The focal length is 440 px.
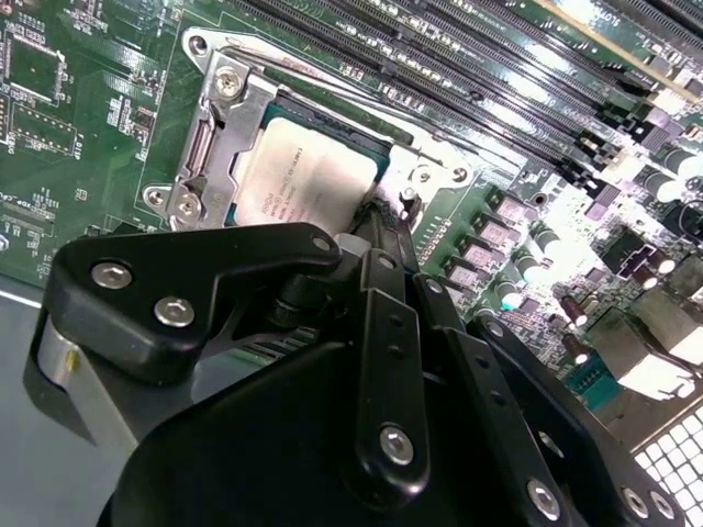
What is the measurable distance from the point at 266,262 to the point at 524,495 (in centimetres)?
6.6

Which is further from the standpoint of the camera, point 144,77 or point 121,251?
point 144,77

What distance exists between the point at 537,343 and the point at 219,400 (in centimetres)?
16.6

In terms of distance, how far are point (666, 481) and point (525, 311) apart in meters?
0.080

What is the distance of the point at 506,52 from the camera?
13.1cm

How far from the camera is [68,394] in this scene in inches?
3.08

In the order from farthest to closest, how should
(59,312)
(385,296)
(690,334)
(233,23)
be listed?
1. (690,334)
2. (233,23)
3. (385,296)
4. (59,312)

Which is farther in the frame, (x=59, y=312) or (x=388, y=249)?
(x=388, y=249)

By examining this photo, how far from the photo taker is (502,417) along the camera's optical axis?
0.265ft

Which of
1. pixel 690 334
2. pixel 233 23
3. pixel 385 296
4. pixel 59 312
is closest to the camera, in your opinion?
pixel 59 312

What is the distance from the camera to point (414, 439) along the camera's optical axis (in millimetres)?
67

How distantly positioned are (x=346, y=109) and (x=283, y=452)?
108 millimetres

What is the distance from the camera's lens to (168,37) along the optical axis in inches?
5.19

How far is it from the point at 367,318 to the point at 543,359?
143mm

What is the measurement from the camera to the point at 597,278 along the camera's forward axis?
0.176 metres

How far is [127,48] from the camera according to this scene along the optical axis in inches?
5.27

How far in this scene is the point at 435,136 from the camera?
0.145 meters

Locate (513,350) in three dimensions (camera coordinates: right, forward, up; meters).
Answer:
(0.044, 0.116, -0.024)

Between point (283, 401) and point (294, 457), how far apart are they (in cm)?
1.0

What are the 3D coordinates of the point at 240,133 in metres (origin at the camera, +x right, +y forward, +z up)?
(-0.036, 0.140, 0.041)

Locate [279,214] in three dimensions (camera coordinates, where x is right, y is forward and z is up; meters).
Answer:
(-0.025, 0.154, 0.016)

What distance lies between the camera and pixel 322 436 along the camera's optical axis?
0.070 meters
